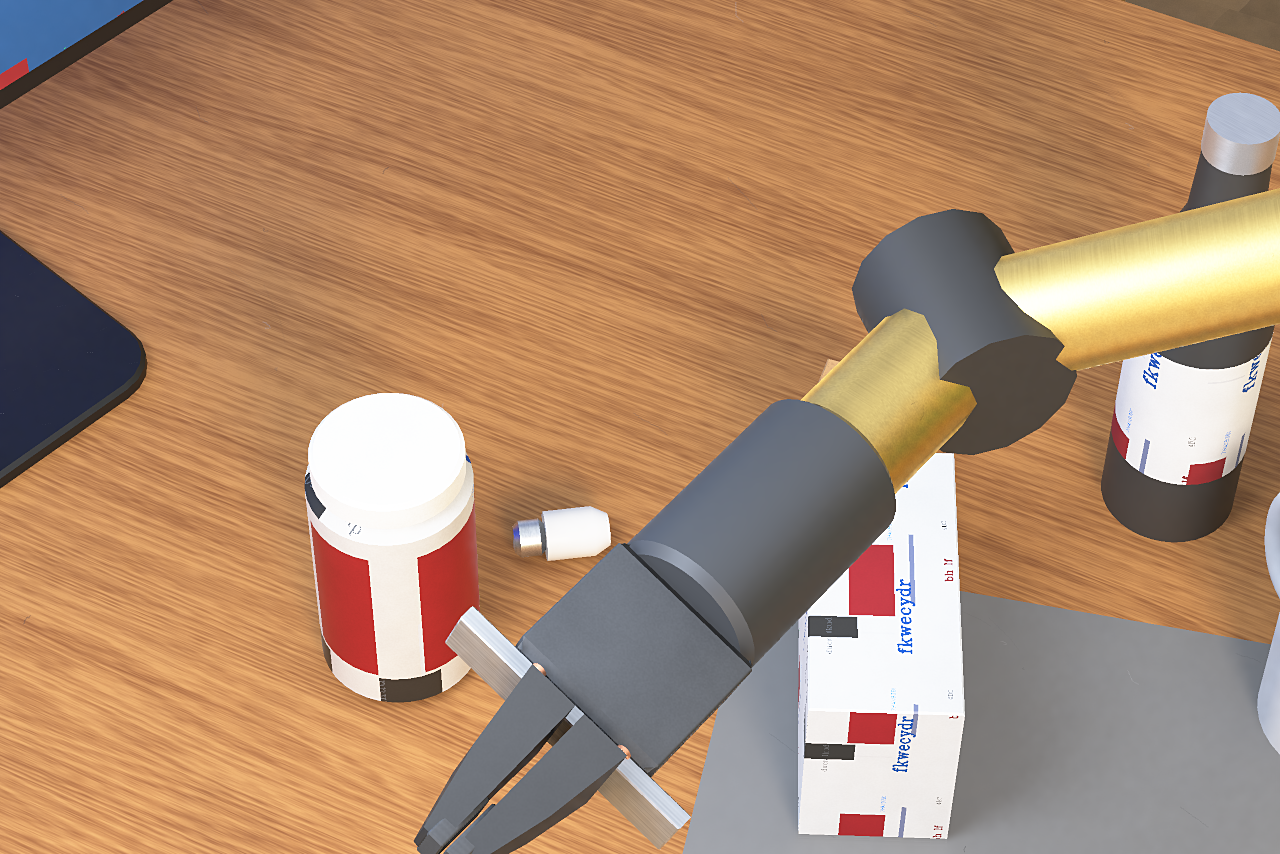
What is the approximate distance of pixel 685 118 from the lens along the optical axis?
5.216ft

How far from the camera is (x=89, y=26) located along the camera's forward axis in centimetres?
142.5

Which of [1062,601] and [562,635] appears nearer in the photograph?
[562,635]

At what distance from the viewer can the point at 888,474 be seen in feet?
3.159

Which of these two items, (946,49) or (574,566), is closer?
(574,566)

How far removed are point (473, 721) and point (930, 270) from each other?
0.416m

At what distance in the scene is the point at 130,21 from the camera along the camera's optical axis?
4.742 ft

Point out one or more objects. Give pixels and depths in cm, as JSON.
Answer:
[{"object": "box", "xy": [886, 677], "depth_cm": 125.0}, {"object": "jar", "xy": [392, 544], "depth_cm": 126.2}]

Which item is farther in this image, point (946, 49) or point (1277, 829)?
point (946, 49)

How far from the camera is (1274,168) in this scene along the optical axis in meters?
1.570

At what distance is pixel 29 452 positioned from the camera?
1428 mm

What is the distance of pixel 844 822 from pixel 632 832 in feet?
0.288

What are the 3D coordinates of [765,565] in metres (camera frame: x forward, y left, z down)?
(0.932, -0.037, 0.041)

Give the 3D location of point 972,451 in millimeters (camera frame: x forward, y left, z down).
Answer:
(1017, -107, 8)

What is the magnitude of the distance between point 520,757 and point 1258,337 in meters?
0.532

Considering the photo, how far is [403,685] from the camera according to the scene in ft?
4.372

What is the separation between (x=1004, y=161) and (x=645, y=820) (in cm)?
72.4

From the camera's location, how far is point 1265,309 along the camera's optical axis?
3.202 feet
